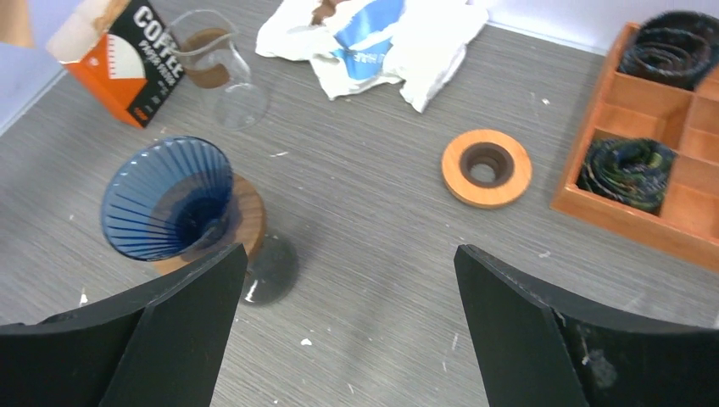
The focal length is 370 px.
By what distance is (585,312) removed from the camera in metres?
0.08

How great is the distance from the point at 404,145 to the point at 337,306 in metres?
0.22

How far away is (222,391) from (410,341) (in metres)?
0.20

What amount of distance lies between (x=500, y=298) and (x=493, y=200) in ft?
1.05

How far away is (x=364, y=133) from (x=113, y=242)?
325mm

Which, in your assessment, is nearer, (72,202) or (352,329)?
(352,329)

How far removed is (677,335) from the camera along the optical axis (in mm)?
48

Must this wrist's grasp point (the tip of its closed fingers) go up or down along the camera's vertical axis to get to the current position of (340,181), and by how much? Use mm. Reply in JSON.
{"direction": "up", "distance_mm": 52}

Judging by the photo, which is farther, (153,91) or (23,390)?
(153,91)

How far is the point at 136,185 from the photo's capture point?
27.0cm

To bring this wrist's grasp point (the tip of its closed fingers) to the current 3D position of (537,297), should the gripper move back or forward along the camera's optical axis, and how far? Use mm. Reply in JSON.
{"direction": "back", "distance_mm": 60}

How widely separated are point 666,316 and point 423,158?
11.67 inches

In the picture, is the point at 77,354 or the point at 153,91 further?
the point at 153,91

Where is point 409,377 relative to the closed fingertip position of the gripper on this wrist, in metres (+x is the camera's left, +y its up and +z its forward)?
(-0.057, -0.150, 0.213)

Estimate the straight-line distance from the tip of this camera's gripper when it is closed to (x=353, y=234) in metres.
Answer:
0.28

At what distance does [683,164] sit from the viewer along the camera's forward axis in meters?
0.38

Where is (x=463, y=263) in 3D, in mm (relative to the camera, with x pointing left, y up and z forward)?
(-42, -21, 142)

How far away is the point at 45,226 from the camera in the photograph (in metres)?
0.48

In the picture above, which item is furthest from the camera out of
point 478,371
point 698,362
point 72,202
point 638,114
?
point 72,202

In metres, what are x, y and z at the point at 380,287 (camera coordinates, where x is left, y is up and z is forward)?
(-0.028, -0.087, 0.401)

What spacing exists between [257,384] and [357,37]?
0.42 m

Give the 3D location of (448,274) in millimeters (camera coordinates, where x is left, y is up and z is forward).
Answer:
(-102, -72, 399)

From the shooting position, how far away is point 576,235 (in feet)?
1.31

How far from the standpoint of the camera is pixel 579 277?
15.02 inches

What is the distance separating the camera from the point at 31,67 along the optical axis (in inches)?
25.28

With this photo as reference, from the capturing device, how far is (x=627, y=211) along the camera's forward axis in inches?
14.04

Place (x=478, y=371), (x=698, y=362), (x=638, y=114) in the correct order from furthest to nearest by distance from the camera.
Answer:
1. (x=638, y=114)
2. (x=478, y=371)
3. (x=698, y=362)
